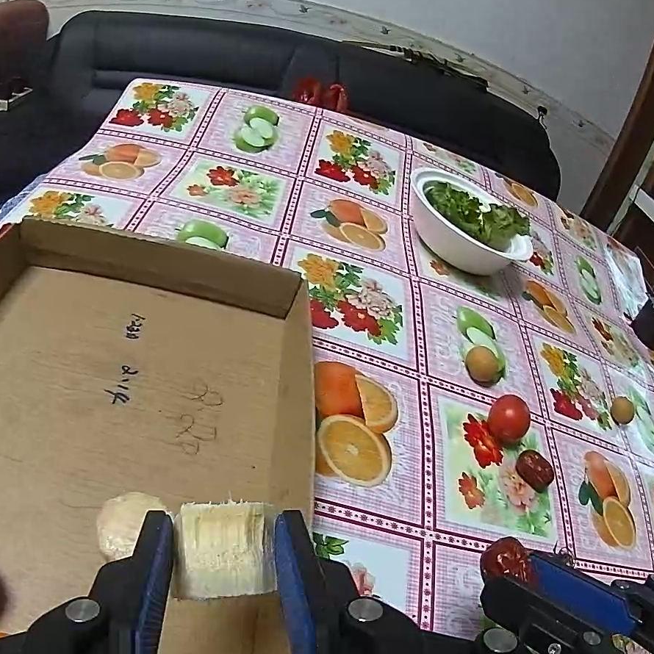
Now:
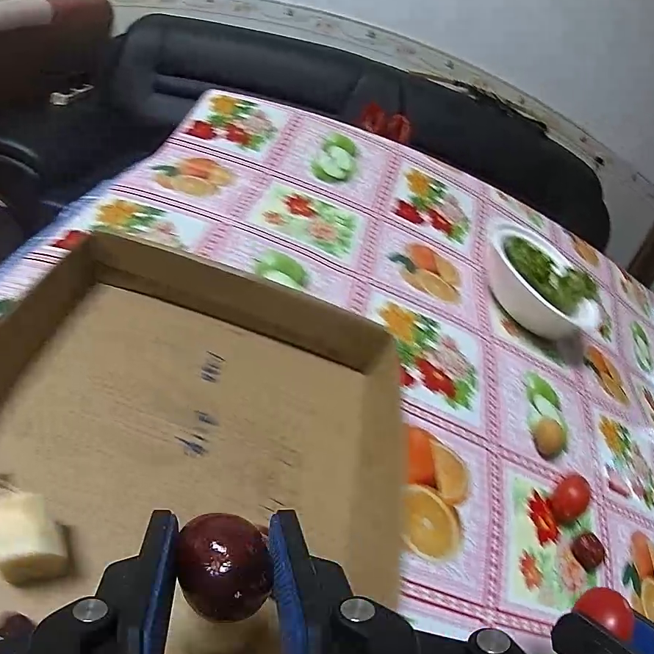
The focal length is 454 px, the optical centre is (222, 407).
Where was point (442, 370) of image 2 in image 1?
[364, 310]
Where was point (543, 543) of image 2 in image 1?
[483, 464]
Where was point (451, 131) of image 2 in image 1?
[389, 95]
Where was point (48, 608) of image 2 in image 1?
out of view
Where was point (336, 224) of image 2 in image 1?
[258, 189]
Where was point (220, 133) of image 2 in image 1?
[143, 118]
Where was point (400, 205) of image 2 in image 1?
[322, 165]
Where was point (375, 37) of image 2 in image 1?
[306, 11]
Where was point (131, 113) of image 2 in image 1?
[72, 110]
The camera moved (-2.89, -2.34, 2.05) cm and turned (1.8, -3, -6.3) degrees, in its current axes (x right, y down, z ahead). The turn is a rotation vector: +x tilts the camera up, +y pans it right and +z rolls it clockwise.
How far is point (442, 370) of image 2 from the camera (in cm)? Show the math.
Match in image 1: (364, 310)
Lens distortion: too large to triangulate
Depth by eye ≈ 30.8 cm
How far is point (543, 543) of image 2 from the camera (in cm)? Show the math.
Match in image 1: (483, 464)
Lens distortion: too large to triangulate
Depth by eye ≈ 23.2 cm
